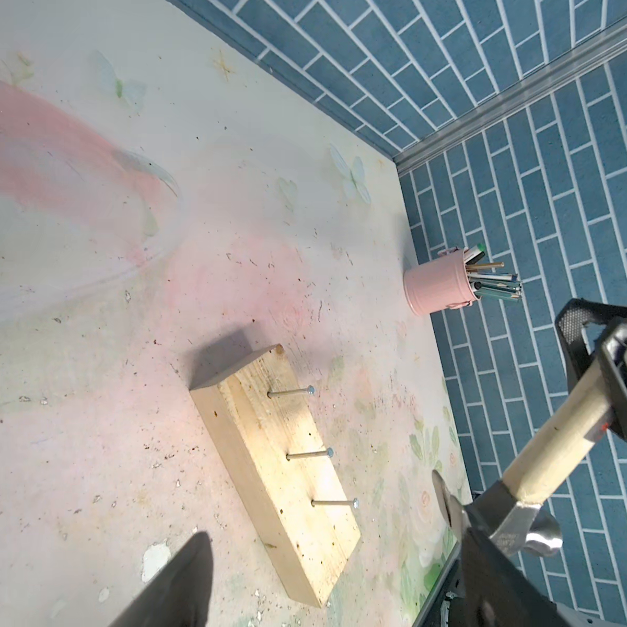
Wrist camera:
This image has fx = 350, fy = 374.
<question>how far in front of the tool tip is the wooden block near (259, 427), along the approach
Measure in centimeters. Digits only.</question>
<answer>15.8</answer>
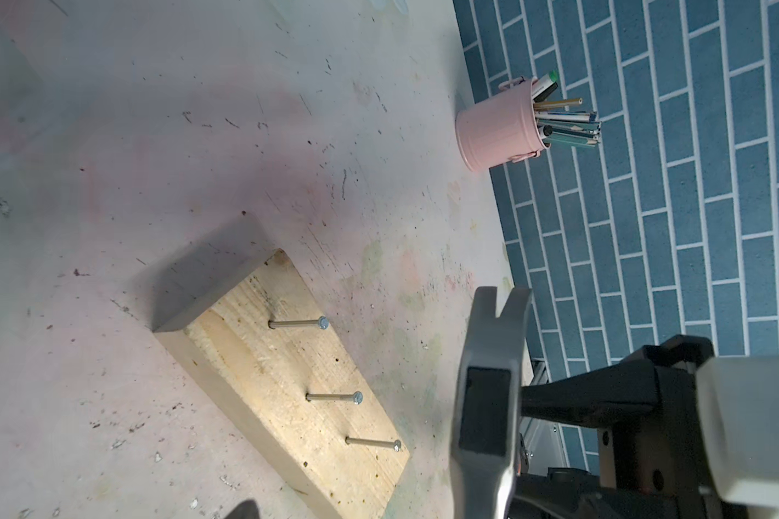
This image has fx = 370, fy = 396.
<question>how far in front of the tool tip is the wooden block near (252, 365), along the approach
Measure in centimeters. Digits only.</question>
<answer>11.4</answer>
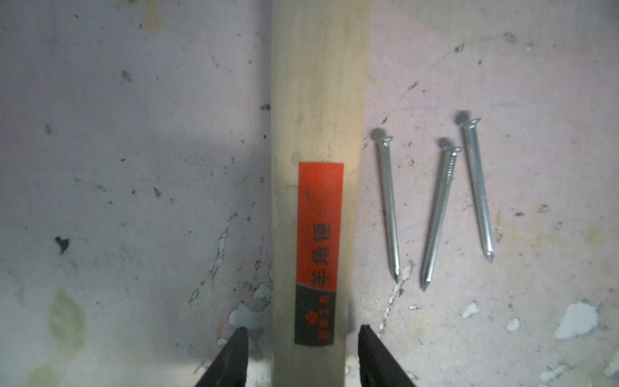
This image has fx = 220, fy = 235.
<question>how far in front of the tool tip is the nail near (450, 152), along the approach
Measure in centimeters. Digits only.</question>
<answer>2.9</answer>
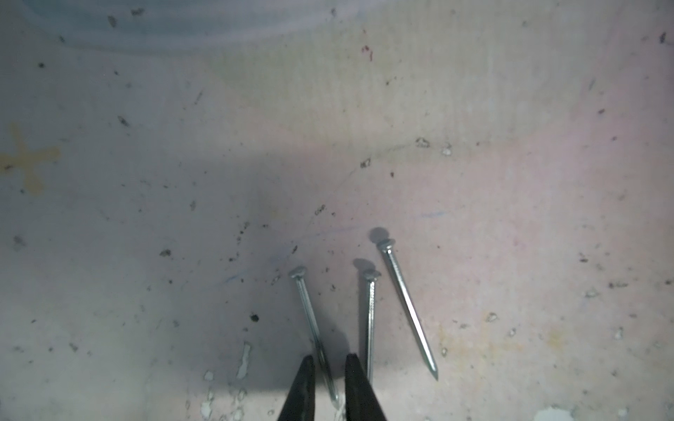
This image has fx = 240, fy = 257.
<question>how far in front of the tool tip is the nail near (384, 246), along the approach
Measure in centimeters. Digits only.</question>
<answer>1.1</answer>
